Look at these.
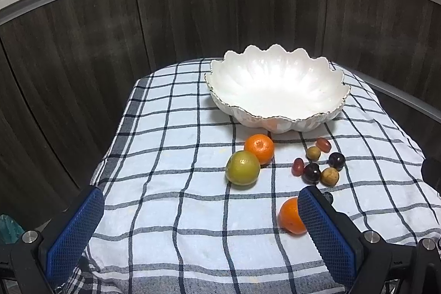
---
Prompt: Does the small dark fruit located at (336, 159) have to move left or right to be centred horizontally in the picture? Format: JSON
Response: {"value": "left"}

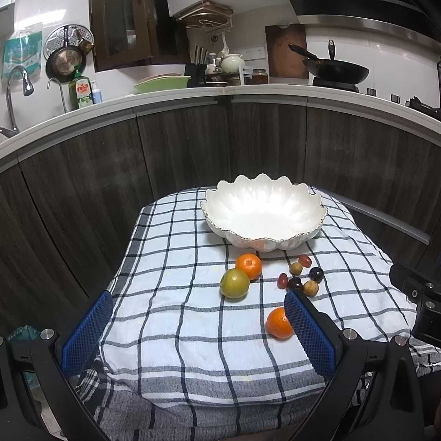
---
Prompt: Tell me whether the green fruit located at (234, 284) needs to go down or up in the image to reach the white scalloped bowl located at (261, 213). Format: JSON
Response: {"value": "up"}

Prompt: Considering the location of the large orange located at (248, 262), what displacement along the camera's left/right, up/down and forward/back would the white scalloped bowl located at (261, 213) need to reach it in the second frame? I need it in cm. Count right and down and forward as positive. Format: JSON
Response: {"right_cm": -7.8, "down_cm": 9.8, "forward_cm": -17.1}

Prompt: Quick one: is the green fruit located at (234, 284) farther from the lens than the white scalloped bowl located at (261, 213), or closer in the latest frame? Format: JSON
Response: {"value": "closer"}

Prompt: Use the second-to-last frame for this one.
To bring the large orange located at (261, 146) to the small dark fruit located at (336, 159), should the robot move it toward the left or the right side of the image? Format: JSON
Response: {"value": "right"}

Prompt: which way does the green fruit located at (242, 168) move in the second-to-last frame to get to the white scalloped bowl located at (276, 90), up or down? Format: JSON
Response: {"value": "up"}

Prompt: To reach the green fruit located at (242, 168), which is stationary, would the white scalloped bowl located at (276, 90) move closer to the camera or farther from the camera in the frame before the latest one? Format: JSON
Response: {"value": "closer"}

